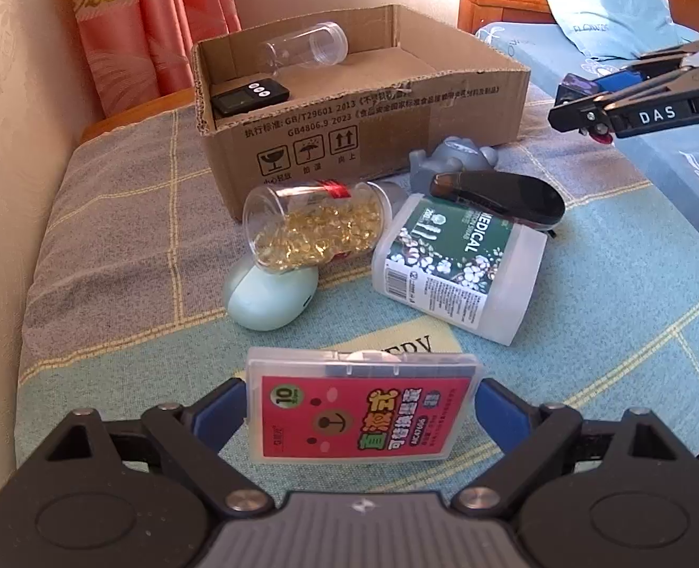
Query: How far is it from the spot at (502, 203) over to the translucent rectangular cotton swab tub at pixel (458, 272) in cm?
Result: Roughly 5.9 centimeters.
Query: What distance separates the translucent rectangular cotton swab tub at pixel (458, 272) from the camera in cm?
Result: Roughly 18.6 centimeters.
Query: Between the spot at (376, 229) and the spot at (271, 236), what's the distance in cm?
Result: Roughly 5.7 centimeters.
Query: Give the depth of the spot at (502, 203) relative to the camera. In cm, please.
Result: Roughly 21.1 centimeters.
Query: closest to cam between the spot at (566, 420) and the spot at (271, 236)?
Result: The spot at (566, 420).
Query: quick q: the spot at (515, 490) under 12 centimeters from the cam? (Y/N)
Result: Y.
